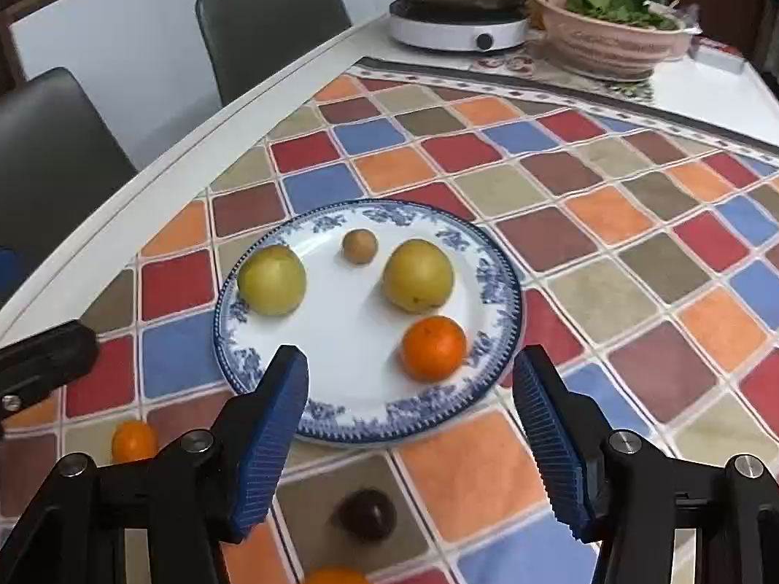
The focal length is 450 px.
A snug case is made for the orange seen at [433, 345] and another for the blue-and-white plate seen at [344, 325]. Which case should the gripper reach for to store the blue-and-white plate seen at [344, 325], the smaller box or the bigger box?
The bigger box.
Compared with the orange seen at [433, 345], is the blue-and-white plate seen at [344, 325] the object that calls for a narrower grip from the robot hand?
No.
